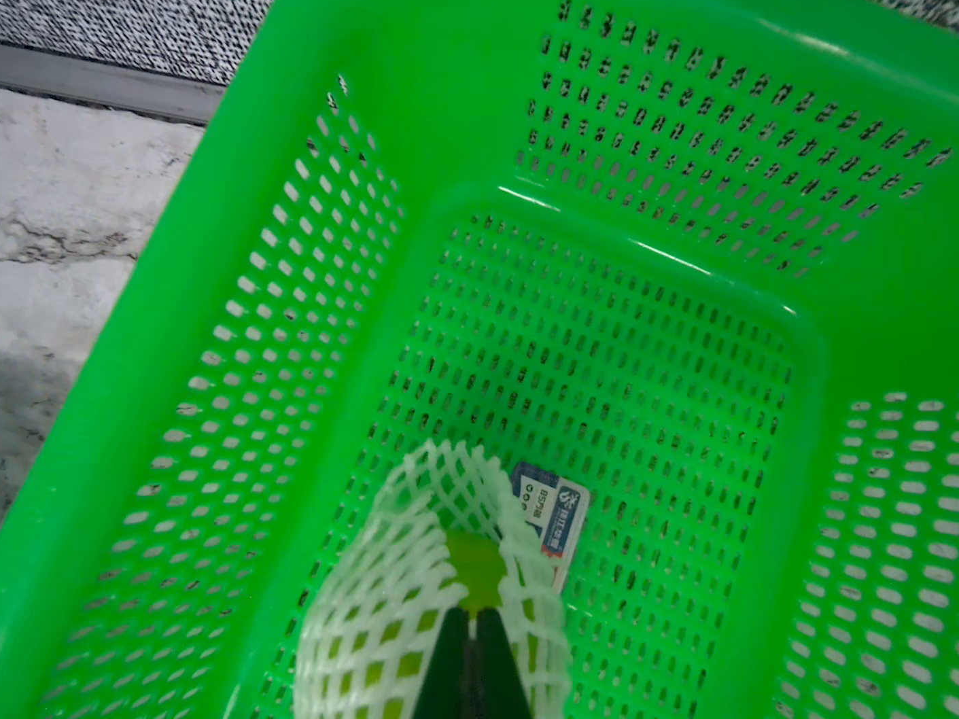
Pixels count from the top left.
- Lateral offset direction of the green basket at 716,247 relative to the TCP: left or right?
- Right.
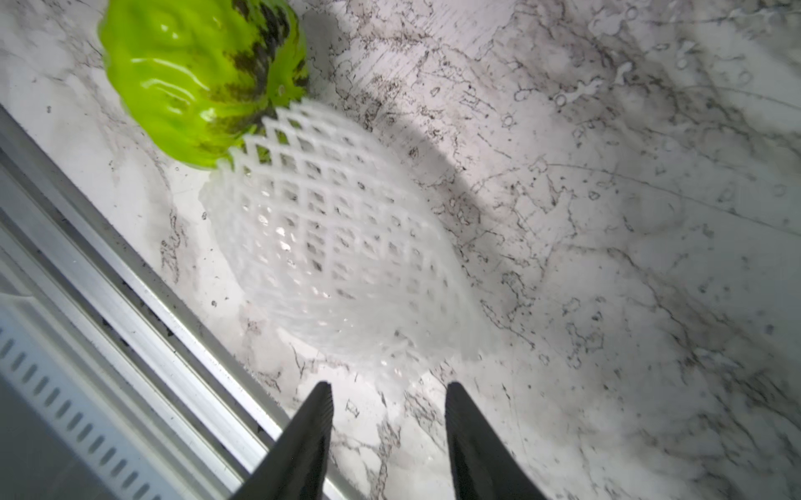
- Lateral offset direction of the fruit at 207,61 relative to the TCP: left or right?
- Left.
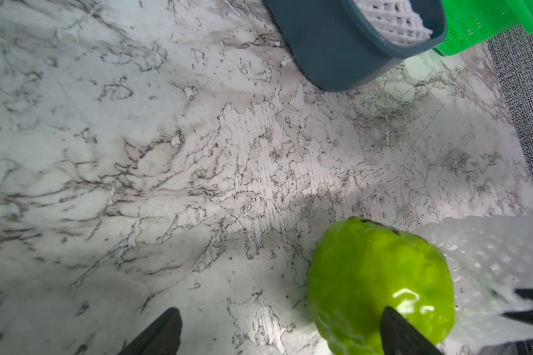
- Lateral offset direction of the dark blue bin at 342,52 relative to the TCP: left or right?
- Right.
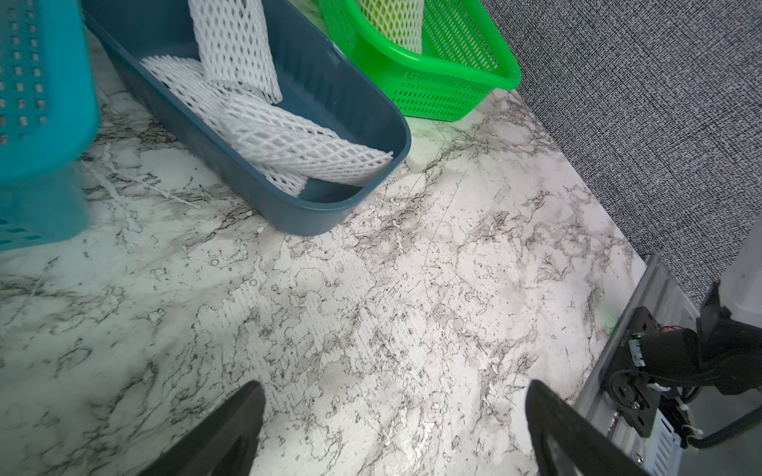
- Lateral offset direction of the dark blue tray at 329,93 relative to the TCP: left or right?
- Left.
